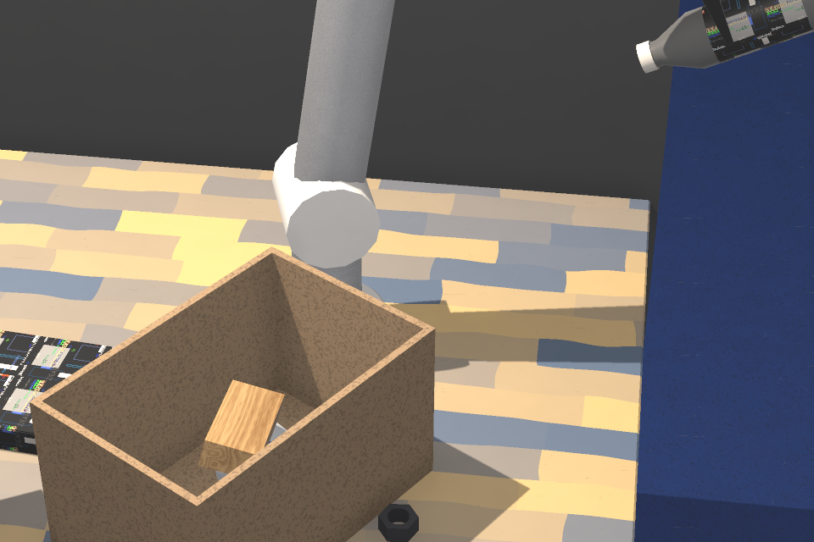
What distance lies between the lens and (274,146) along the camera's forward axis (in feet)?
6.861

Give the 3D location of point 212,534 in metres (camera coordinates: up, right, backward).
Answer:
(-0.213, -0.157, -1.428)

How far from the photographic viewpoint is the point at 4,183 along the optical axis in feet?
6.846

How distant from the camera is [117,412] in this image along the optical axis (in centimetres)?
158.6

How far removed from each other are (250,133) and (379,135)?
0.505ft

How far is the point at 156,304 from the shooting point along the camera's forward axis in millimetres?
1894

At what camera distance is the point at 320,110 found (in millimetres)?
1662

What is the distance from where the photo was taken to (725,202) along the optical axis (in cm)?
366.3

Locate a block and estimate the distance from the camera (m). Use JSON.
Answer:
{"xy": [241, 426], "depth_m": 1.534}

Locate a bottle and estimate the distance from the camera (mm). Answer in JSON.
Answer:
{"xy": [744, 29], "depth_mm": 1699}

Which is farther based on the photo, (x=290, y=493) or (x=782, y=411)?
(x=782, y=411)

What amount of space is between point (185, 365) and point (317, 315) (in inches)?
5.29

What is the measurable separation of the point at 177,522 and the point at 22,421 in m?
0.331

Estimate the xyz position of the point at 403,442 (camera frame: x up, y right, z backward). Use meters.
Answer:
(-0.157, -0.003, -1.617)

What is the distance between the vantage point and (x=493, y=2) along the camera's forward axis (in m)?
1.943

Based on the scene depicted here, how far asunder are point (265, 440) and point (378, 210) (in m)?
0.571

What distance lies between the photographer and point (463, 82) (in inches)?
78.97

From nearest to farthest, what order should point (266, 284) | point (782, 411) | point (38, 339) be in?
point (266, 284)
point (38, 339)
point (782, 411)

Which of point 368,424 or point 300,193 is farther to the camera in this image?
point 300,193
